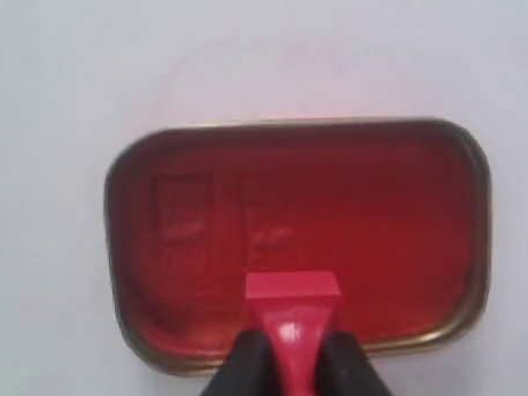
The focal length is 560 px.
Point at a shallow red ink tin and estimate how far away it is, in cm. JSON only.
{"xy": [296, 218], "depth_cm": 20.4}
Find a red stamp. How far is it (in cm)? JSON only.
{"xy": [290, 300], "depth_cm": 11.3}
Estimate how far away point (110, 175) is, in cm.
19.3
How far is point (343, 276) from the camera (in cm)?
20.8
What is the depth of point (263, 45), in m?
0.202
